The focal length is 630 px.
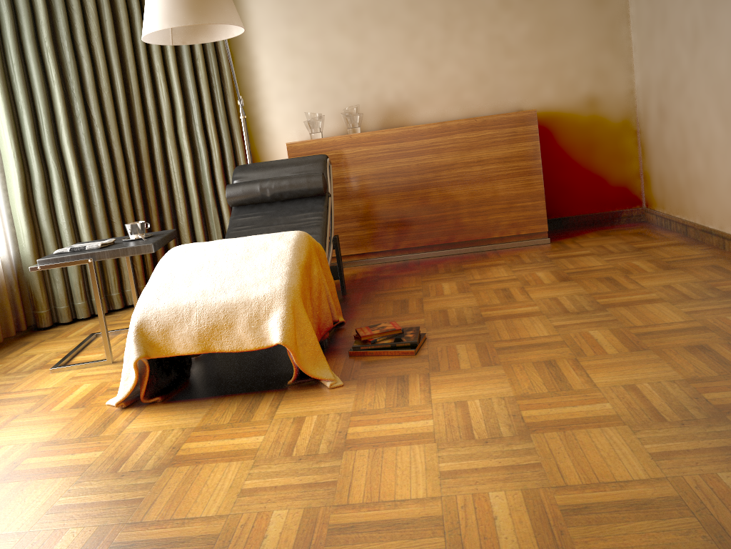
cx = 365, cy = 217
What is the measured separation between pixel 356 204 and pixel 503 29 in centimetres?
164

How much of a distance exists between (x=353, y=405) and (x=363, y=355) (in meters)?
0.46

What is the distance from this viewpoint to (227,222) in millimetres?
4411

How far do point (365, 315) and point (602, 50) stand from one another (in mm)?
2724

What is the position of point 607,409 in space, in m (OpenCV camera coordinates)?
(0.70, 0.55, 1.81)

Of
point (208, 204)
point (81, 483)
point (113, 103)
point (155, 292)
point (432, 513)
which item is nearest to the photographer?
point (432, 513)

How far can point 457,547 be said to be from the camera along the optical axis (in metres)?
1.31

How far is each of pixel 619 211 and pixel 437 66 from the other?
1689 millimetres

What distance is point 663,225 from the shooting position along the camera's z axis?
4.27m

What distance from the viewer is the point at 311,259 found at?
8.60 feet

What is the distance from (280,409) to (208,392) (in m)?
0.40

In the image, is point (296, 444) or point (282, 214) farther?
point (282, 214)

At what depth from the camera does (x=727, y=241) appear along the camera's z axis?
11.2 feet

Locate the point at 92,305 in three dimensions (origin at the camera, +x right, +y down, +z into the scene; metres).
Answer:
(-1.67, 0.54, 3.86)

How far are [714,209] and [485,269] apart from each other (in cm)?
131

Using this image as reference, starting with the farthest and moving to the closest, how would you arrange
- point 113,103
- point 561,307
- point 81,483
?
point 113,103 → point 561,307 → point 81,483

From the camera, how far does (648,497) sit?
4.56ft

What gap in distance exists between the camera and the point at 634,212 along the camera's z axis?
4590 millimetres

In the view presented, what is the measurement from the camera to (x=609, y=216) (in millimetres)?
4607

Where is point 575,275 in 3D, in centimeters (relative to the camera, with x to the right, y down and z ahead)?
(111, 31, 333)

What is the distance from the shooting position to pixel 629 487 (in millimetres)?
1439

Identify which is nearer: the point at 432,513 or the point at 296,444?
the point at 432,513

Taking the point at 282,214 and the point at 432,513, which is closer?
the point at 432,513
